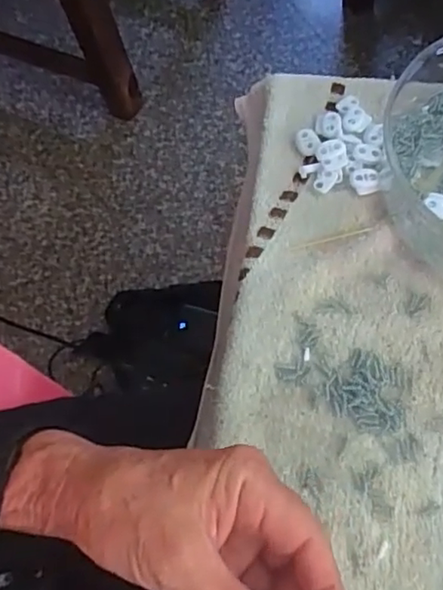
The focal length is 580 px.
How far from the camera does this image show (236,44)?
3.787ft

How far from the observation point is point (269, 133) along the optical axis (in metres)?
0.43

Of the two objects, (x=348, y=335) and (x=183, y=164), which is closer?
(x=348, y=335)

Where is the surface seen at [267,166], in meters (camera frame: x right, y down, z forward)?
(0.035, -0.095, 0.424)

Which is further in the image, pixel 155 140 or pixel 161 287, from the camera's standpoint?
pixel 155 140

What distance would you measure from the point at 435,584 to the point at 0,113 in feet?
3.65

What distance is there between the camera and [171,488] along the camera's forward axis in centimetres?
26.3

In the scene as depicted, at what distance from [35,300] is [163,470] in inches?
30.13

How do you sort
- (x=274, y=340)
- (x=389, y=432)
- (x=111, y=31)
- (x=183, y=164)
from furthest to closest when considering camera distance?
(x=183, y=164) → (x=111, y=31) → (x=274, y=340) → (x=389, y=432)

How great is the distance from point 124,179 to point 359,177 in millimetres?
727

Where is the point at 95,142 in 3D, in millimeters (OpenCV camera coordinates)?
(-222, -280, 1106)

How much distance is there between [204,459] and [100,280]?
2.425ft

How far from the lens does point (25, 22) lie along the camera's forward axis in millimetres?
1239

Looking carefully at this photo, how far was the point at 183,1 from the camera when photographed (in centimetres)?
122.5

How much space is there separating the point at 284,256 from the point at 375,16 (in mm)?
970

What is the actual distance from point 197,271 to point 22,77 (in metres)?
0.56

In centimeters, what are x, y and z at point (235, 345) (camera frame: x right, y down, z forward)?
(1.0, 3.1, 37.0)

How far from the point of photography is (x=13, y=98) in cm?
116.8

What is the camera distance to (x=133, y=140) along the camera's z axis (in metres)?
1.09

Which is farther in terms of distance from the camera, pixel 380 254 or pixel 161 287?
pixel 161 287

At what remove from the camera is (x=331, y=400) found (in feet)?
1.13

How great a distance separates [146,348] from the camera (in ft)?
2.95

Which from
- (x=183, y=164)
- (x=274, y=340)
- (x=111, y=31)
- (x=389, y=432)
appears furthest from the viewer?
(x=183, y=164)
